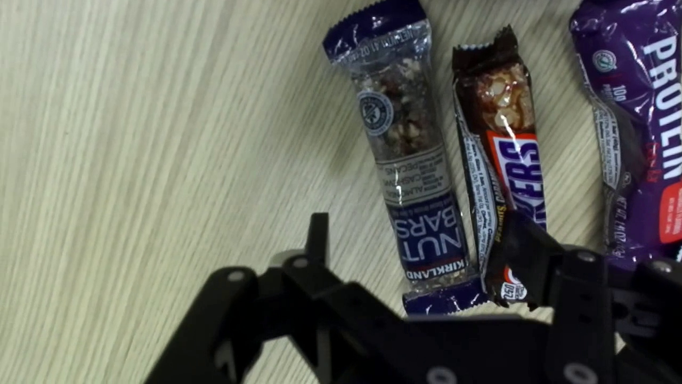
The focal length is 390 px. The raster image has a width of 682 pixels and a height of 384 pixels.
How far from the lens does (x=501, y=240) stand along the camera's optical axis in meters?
0.185

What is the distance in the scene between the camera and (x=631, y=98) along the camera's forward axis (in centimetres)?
15.6

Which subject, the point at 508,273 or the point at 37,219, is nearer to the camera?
the point at 508,273

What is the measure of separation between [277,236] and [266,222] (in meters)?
0.010

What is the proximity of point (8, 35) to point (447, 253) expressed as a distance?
23.6 cm

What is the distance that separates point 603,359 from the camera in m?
0.072

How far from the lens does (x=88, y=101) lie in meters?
0.193

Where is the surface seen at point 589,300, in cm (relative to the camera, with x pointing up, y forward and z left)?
(-2.7, 9.2, -5.8)

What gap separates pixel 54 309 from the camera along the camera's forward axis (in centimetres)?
24.1

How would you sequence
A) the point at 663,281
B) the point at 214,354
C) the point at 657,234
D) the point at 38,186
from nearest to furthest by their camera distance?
the point at 214,354 < the point at 663,281 < the point at 657,234 < the point at 38,186

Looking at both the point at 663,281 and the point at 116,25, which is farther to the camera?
the point at 116,25

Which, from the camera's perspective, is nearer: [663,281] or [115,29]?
[663,281]

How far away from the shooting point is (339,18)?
0.176m

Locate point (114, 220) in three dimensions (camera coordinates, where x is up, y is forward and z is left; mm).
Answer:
(-18, 217, 128)

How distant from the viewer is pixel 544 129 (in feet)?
0.626

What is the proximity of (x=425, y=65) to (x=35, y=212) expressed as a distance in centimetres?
22.3

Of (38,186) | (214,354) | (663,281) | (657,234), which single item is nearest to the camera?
(214,354)

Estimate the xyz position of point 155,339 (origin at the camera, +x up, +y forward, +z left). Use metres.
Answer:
(-0.096, 0.247, 0.120)

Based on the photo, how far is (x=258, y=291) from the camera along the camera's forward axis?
0.374ft

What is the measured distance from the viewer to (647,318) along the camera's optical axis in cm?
11.0

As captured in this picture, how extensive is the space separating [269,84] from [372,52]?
5.3cm

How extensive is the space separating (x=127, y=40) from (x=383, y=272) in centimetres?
17.6

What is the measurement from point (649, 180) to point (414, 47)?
115 mm
